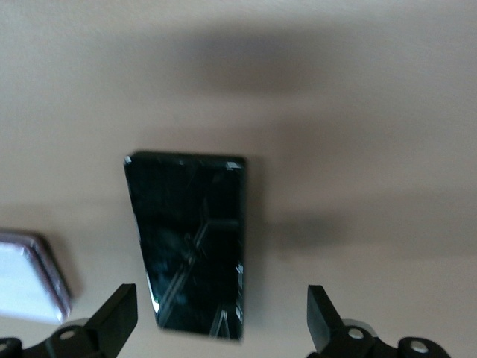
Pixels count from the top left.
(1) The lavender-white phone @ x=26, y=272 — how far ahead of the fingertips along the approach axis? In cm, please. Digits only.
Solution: 5.0
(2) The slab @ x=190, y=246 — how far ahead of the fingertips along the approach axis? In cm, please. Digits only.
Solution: 2.4
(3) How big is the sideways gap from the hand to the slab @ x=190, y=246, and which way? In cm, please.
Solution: 2.2 left
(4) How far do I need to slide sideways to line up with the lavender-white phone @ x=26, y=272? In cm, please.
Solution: 15.1 left
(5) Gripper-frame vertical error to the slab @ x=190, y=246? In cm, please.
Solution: 1.9 up
